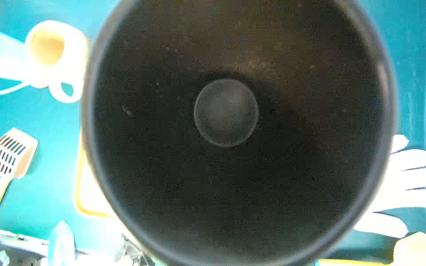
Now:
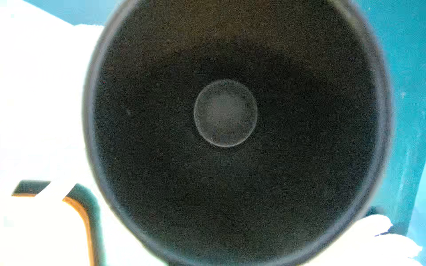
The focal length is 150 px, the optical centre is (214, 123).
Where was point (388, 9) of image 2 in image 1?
[375, 22]
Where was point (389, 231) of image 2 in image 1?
[404, 148]
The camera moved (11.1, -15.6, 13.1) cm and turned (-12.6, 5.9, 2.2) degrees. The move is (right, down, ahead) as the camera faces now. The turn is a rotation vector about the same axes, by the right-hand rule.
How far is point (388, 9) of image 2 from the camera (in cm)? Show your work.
Same point in image 1: (375, 22)
Lens distortion: small, but non-square pixels can throw off triangulation
Depth: about 14.7 cm
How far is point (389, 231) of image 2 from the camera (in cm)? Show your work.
Same point in image 1: (404, 148)
Lens distortion: small, but non-square pixels can throw off triangulation
Depth: about 18.0 cm
